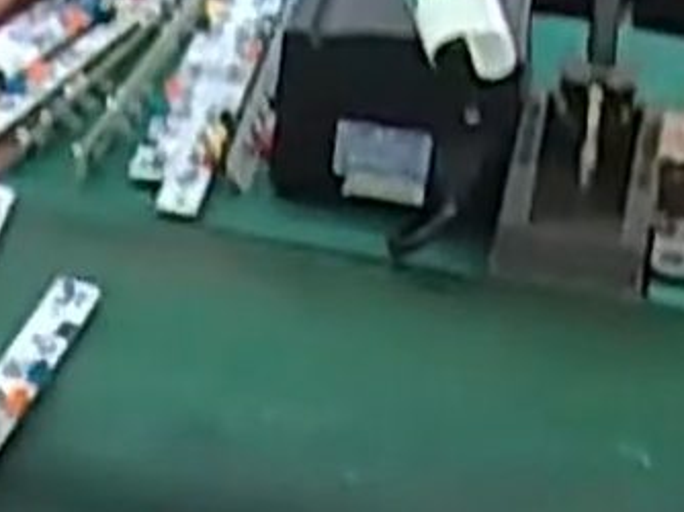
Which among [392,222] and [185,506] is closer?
[185,506]

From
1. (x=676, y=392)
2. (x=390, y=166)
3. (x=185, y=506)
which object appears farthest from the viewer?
(x=390, y=166)

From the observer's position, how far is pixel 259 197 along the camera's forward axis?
2.839 ft

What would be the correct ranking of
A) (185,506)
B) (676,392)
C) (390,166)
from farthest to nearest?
(390,166)
(676,392)
(185,506)

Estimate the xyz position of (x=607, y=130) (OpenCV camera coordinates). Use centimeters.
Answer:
(13.8, -6.5, 84.8)

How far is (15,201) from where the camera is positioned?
820 millimetres

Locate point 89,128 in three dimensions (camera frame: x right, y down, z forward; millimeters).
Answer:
(-141, -71, 893)

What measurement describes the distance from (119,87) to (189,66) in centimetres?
5.4

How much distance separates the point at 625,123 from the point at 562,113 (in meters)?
0.034

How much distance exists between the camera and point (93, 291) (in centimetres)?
76.3

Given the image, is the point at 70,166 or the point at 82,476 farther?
the point at 70,166

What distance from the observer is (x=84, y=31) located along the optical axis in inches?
38.96

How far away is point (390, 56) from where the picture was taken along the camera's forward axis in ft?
2.733

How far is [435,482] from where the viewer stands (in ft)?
2.229

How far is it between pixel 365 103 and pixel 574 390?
0.193m

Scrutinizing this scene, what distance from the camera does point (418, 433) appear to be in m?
0.707

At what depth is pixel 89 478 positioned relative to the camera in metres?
0.658

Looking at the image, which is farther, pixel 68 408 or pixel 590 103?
pixel 590 103

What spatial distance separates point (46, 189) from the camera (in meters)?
0.840

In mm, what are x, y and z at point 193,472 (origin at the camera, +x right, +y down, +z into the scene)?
(-62, 91, 667)

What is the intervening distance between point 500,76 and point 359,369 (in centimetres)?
16.7

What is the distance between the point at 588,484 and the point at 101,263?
263 millimetres

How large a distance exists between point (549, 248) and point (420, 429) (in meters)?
0.162
